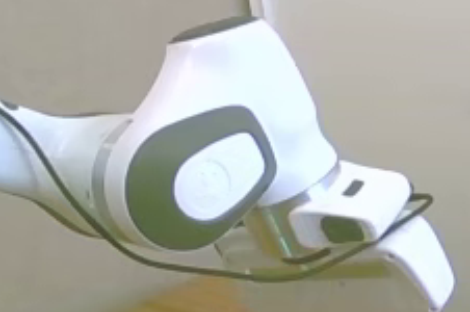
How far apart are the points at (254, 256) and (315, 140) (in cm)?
12.5
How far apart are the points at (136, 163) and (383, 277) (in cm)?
20.8
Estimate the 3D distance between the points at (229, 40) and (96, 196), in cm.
13.5
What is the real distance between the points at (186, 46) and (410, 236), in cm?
20.4
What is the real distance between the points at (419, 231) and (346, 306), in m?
0.10
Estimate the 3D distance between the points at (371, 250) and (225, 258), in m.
0.15
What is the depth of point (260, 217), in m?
0.60
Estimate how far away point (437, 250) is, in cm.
60.8
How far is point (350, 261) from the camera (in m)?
0.62
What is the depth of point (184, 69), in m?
0.55
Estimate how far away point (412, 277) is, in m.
0.60
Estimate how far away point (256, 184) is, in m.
0.55
